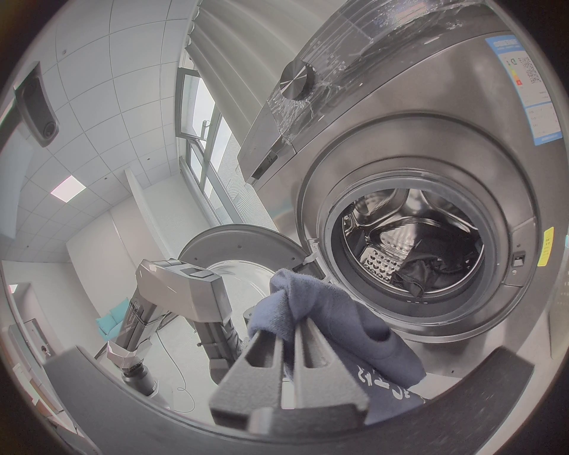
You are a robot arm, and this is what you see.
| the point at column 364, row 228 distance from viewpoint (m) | 0.57 |
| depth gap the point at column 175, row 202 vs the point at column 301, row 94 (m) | 2.80 |
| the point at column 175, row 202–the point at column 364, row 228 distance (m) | 3.69 |
